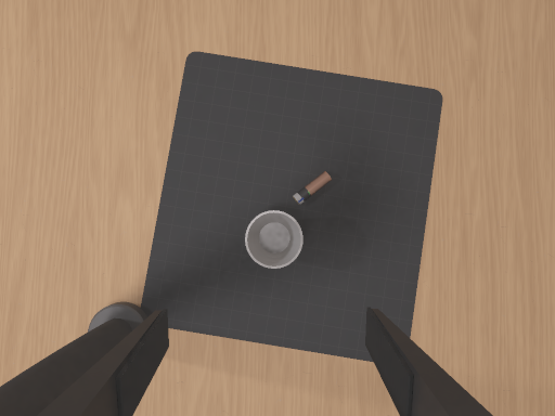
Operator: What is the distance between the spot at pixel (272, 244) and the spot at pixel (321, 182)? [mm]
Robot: 124 mm
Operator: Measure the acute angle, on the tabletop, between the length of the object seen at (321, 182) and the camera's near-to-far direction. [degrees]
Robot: 51 degrees
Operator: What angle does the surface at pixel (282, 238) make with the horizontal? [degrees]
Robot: 1 degree
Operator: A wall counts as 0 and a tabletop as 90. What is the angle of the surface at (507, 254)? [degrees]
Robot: 90 degrees
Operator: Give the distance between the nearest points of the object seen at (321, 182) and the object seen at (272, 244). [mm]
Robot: 36 mm
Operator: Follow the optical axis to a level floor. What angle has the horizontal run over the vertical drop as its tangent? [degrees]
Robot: 3 degrees
